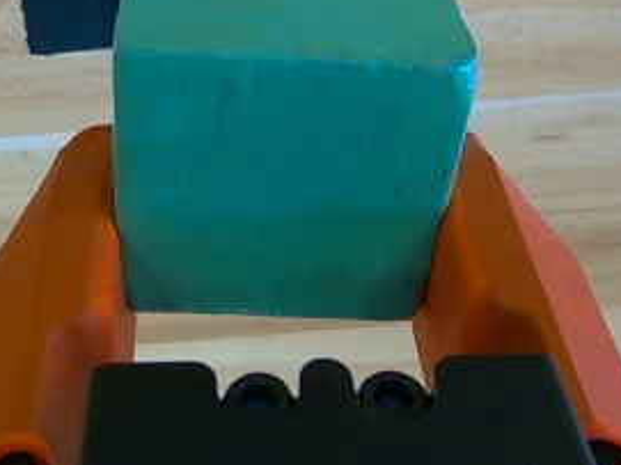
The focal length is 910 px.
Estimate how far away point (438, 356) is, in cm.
11.3
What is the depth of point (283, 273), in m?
0.115
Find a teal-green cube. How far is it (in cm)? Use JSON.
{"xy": [294, 51], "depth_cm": 9.6}
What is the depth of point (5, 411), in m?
0.087
